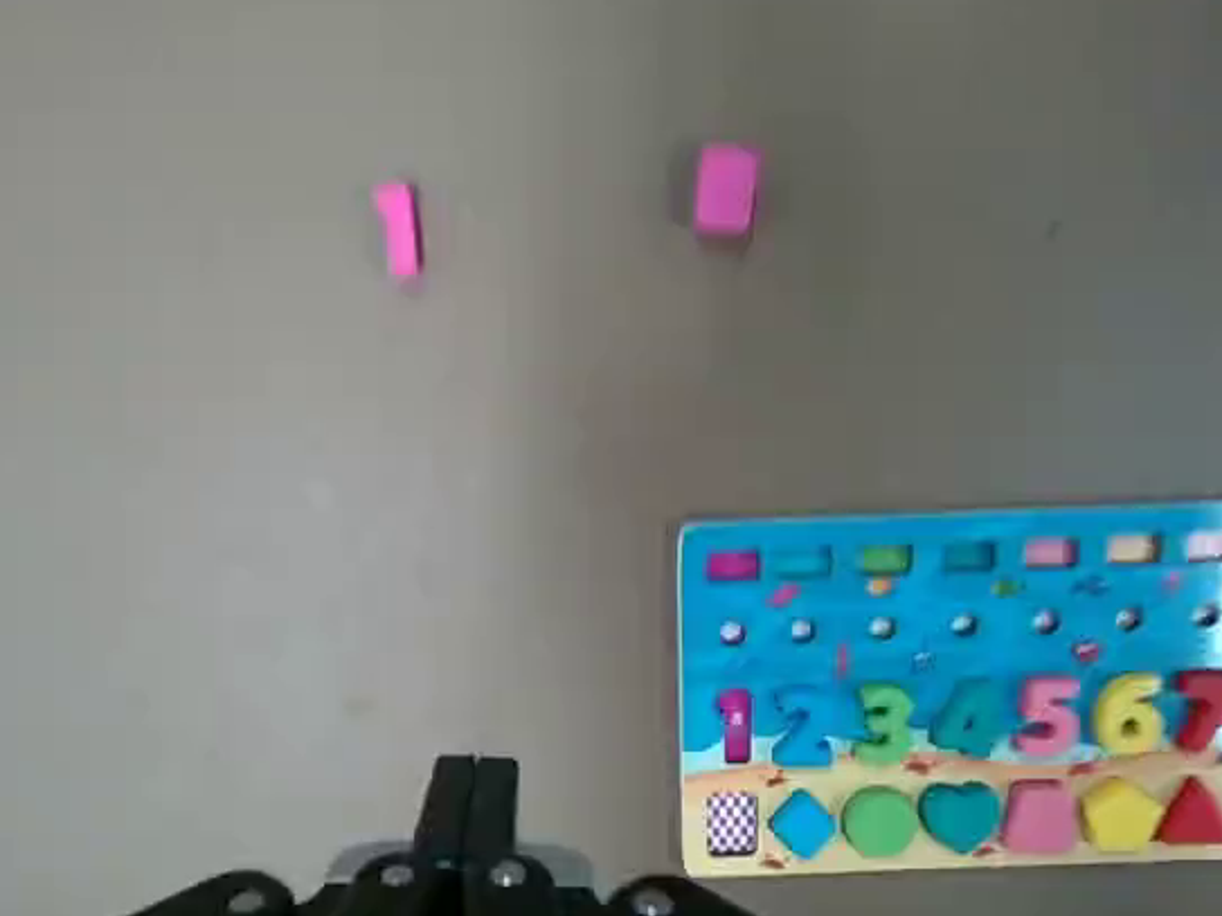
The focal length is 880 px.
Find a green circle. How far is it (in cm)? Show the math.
Pixel: (878, 822)
Opposite edges: (842, 821), (917, 821)
Size in the image = 917 - 842 = 75 px
Real size ≈ 3.6 cm
Distance = focal length · real size / size in the image = 880 · 3.6 / 75 = 42.2 cm
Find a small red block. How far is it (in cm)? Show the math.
Pixel: (1193, 822)
Opposite edges: (1193, 777), (1193, 842)
Size in the image = 842 - 777 = 65 px
Real size ≈ 3.3 cm
Distance = focal length · real size / size in the image = 880 · 3.3 / 65 = 44.7 cm
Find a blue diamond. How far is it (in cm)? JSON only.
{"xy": [804, 824], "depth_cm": 42.5}
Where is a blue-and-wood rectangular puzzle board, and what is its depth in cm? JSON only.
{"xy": [939, 689], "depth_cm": 41.6}
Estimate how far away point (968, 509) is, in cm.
40.3
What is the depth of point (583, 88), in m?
0.38
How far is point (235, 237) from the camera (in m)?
0.39
